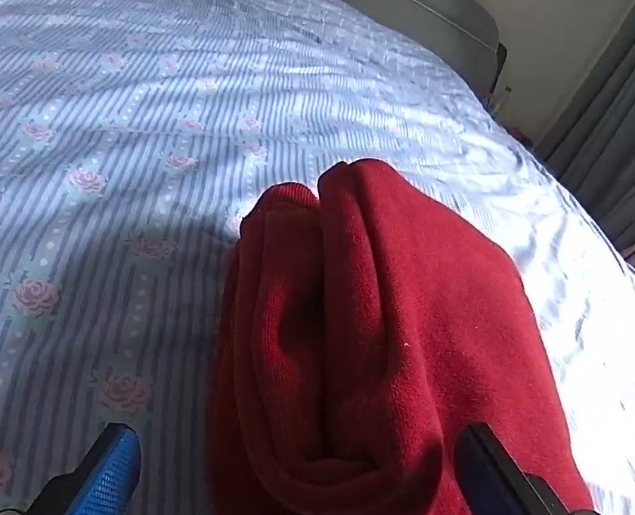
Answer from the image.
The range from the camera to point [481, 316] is 0.195 metres.
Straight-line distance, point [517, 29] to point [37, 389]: 2.432 metres.
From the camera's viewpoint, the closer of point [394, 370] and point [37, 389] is point [394, 370].
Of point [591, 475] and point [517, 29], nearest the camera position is point [591, 475].
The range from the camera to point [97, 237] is 0.219 metres.
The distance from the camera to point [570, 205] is 1.135 metres.
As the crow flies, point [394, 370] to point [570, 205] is 1.221 metres.
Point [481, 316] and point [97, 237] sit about 0.189 metres from each other.
